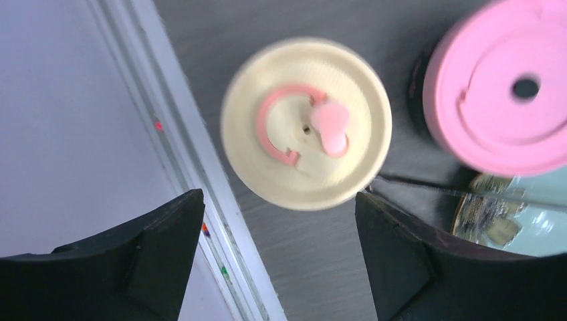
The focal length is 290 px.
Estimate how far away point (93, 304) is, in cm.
6.4
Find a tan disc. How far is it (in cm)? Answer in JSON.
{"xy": [311, 183], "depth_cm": 20.5}
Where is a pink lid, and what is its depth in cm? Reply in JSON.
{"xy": [495, 93], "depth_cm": 19.3}
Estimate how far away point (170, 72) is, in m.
0.28
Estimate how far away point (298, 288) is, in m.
0.32
